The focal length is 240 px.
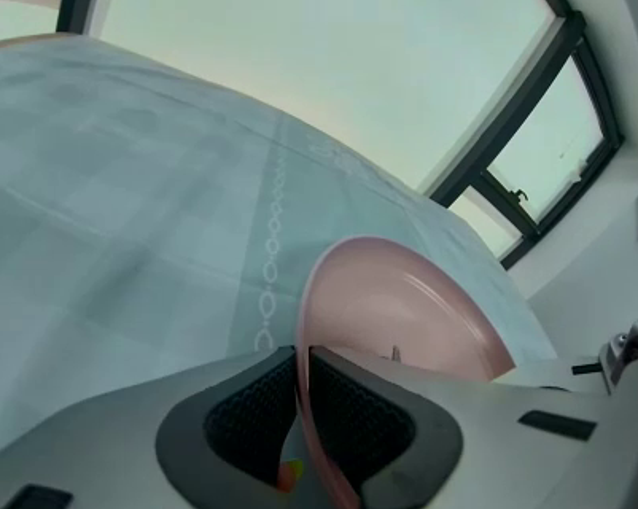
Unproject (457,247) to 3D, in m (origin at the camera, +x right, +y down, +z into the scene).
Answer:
(0.304, -0.011, 0.494)

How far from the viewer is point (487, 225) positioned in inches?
47.71

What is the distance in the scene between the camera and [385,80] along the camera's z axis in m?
0.727

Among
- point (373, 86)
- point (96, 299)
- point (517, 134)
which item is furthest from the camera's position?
point (517, 134)

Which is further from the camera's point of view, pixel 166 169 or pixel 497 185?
pixel 497 185

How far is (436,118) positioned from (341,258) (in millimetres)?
975

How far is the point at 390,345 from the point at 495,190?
1.214 meters

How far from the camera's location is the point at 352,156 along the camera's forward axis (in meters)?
0.529

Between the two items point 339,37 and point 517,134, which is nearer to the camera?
point 339,37

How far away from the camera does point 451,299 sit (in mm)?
237

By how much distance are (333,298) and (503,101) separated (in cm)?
117.0

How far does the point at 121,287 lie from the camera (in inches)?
4.16

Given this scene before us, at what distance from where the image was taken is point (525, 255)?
1.347 metres

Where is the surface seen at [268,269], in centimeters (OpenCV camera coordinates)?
(-3.7, 1.1, 17.4)

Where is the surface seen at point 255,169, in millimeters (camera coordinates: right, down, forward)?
(-73, -97, 258)

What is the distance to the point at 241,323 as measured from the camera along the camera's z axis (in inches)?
5.34

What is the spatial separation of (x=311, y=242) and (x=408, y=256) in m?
0.095

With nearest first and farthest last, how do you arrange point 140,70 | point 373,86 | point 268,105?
point 140,70, point 268,105, point 373,86

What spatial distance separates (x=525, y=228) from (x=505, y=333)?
1.354 m

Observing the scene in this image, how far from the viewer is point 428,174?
1.021m

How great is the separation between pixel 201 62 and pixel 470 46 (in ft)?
3.276

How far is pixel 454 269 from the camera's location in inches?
15.34

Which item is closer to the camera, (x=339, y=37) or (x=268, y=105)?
(x=268, y=105)
